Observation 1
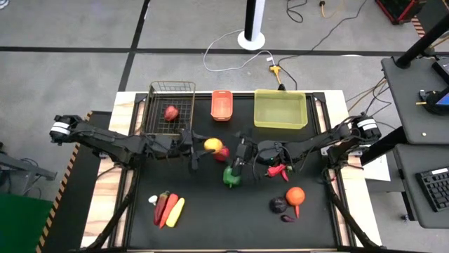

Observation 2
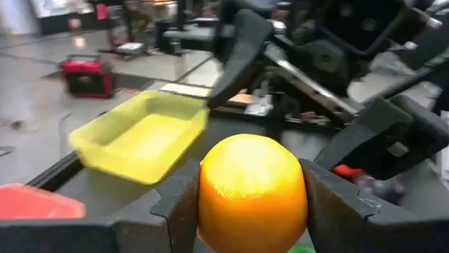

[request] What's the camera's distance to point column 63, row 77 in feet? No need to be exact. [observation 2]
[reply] 8
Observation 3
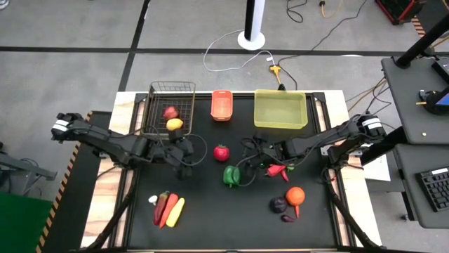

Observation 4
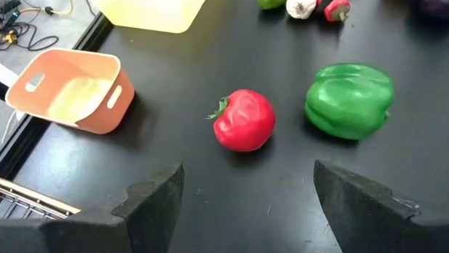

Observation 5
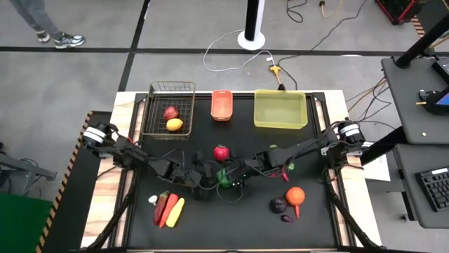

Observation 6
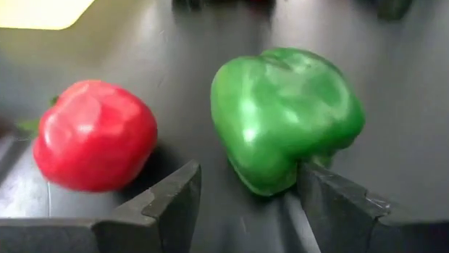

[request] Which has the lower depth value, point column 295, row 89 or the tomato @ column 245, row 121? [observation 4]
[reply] tomato @ column 245, row 121
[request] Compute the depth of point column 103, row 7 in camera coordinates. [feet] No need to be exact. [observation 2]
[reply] 13
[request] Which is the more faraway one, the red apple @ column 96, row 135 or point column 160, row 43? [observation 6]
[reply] point column 160, row 43
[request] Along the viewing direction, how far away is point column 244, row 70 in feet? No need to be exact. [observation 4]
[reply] 1
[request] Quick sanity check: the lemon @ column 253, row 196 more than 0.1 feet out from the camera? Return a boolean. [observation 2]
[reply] True
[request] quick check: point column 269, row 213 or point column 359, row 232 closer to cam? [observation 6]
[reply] point column 359, row 232
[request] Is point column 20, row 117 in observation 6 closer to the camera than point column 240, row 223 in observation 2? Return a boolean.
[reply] False
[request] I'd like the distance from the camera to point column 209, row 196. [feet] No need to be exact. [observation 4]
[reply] 1
